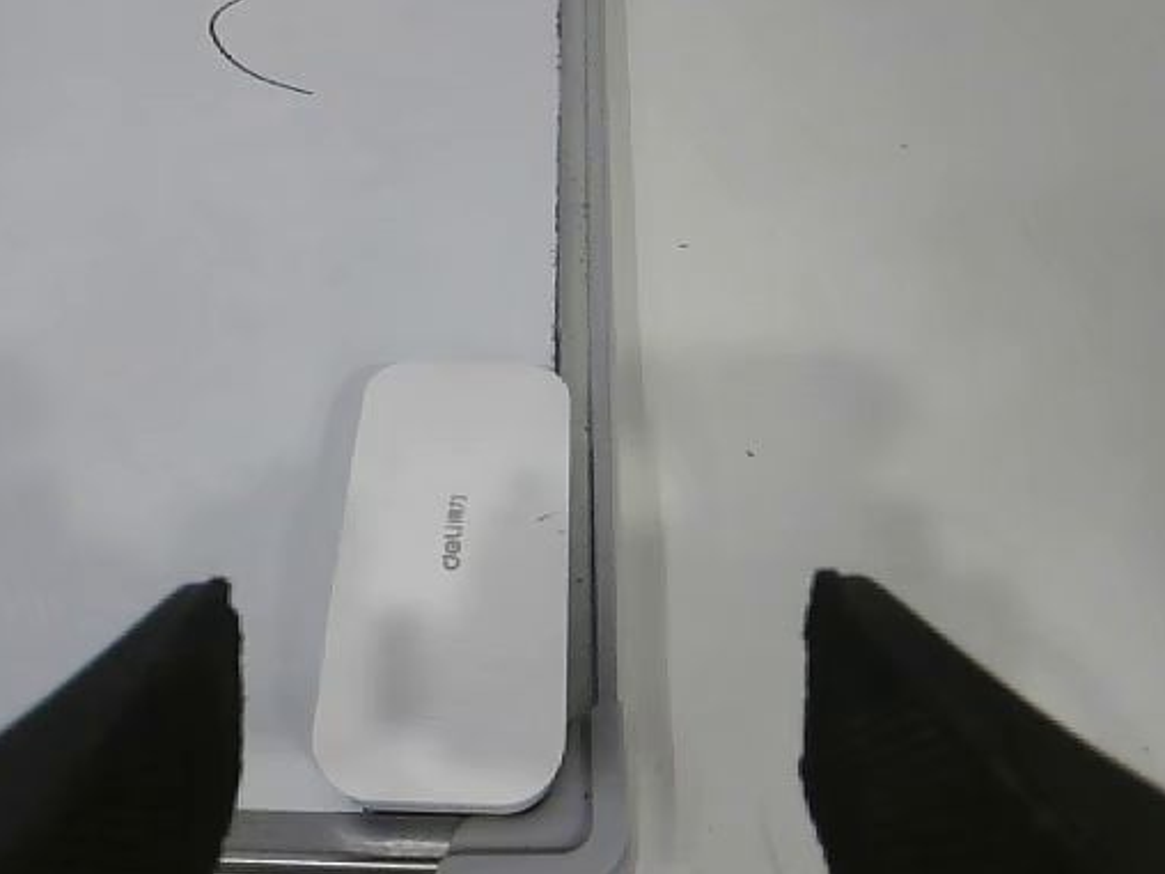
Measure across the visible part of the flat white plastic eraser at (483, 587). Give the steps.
Real size ≈ 6.0 cm
Endpoints: (331, 581), (567, 591)
Size in the image = √((567 − 331)² + (591 − 581)²) = 236 px
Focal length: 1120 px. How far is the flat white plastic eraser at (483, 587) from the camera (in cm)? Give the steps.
Depth = focal length × real size / size in the image = 1120 × 6.0 / 236 = 28.5 cm
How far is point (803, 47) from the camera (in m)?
0.480
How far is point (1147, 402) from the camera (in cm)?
37.1
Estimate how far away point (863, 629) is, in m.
0.102
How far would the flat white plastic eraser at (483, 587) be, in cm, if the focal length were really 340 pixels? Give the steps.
Depth = focal length × real size / size in the image = 340 × 6.0 / 236 = 8.6 cm
